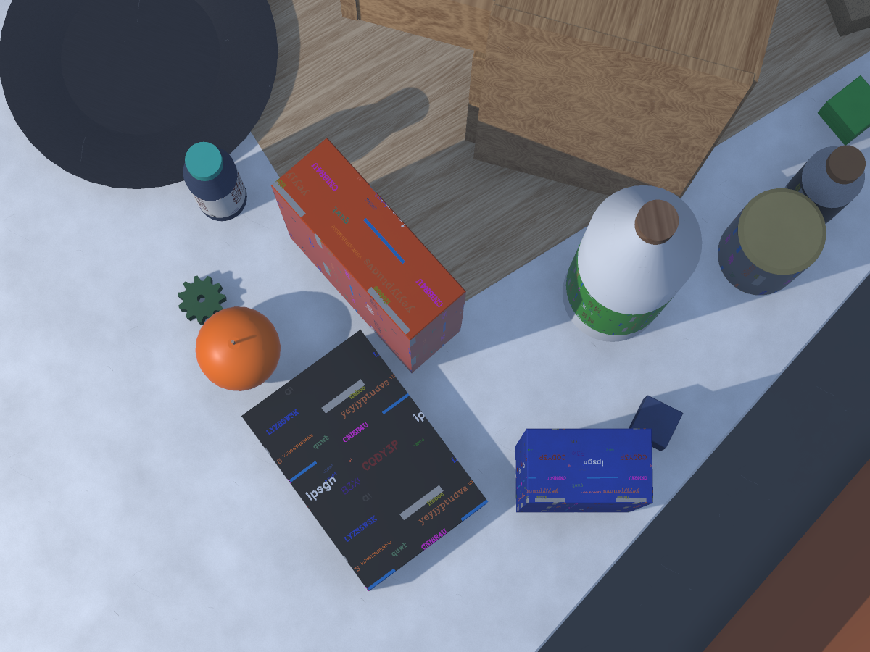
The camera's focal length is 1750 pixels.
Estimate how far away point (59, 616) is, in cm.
151.2
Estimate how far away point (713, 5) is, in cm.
118.4
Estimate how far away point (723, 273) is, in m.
1.556
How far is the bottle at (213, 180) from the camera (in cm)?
147.5
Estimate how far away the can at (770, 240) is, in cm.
144.5
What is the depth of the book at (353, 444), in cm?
152.2
